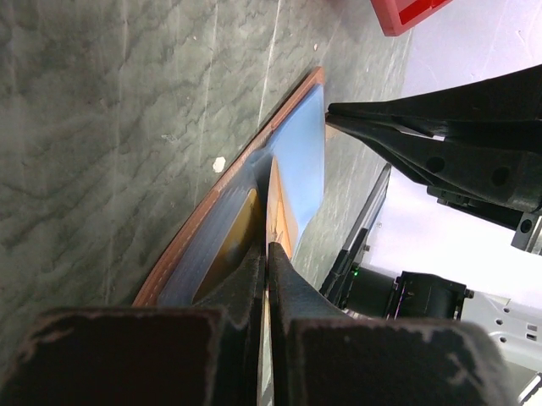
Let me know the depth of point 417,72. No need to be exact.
54 centimeters.

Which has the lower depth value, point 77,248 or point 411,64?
Point 77,248.

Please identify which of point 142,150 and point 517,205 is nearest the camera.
Point 142,150.

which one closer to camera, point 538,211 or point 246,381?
Point 246,381.

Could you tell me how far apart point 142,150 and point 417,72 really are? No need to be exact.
56 centimeters.

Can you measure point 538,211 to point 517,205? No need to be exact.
1 centimeter.

